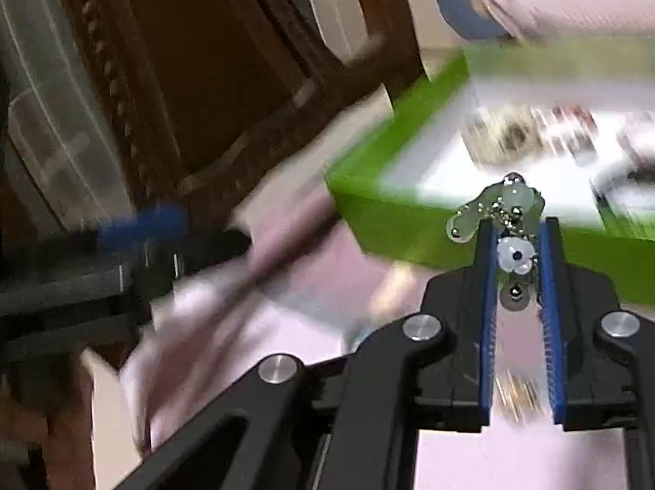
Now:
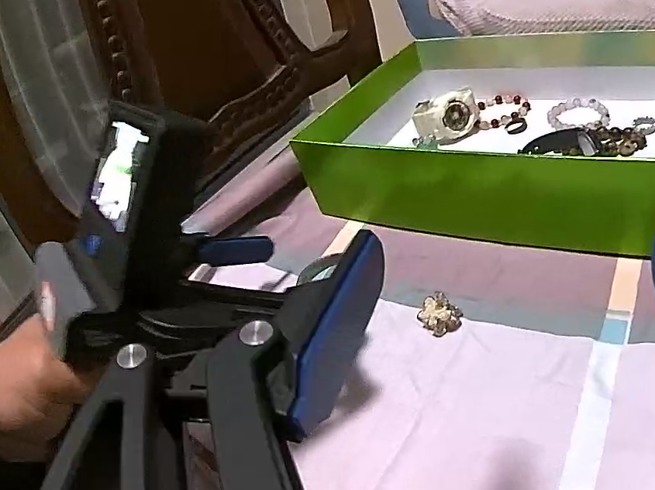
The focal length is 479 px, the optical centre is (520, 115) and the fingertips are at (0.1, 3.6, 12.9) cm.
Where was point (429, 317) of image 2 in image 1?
[505, 395]
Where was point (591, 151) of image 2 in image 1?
out of view
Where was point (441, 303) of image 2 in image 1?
[517, 378]
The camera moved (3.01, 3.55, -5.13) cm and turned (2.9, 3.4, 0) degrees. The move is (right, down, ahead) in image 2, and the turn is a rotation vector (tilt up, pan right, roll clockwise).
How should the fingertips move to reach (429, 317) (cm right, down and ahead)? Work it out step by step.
Same point in image 1: (505, 395)
Lens distortion: too large to triangulate
Estimated depth ≈ 25.1 cm
Right of the camera ≈ -5.1 cm
Down from the camera ≈ 11.5 cm
From the fingertips = (right, down, depth) - fingertips = (-5.1, 11.5, 25.1) - (0.1, 3.6, 12.9) = (-5.2, 7.9, 12.2) cm
Is that point where the fingertips would close? no
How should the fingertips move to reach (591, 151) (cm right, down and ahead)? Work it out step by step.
Same point in image 1: out of view, so can't triangulate
Estimated depth ≈ 35.5 cm
Right of the camera = (x - centre x) * depth / focal length = (591 - 520) * 35.5 / 479 = 5.3 cm
Down from the camera = (y - centre y) * depth / focal length = (151 - 115) * 35.5 / 479 = 2.7 cm
From the fingertips = (right, down, depth) - fingertips = (5.3, 2.7, 35.5) - (0.1, 3.6, 12.9) = (5.2, -0.9, 22.6) cm
Is that point where the fingertips would close? no
